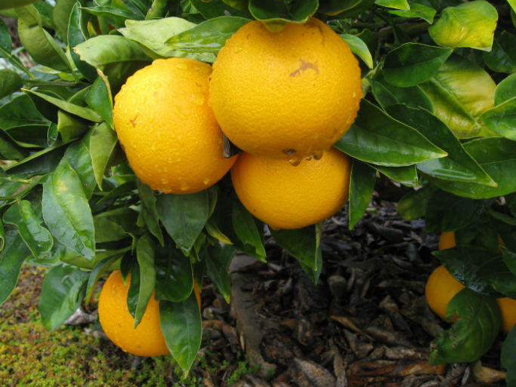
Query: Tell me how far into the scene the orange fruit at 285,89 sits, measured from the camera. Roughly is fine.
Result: The distance between the camera and the orange fruit at 285,89 comes out to 347 millimeters.
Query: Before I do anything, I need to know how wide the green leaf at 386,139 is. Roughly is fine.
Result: Side to side, the width of the green leaf at 386,139 is about 30 millimeters.
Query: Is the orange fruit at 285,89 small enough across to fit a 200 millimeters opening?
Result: yes
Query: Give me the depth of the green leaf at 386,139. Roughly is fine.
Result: The green leaf at 386,139 sits 404 millimeters from the camera.
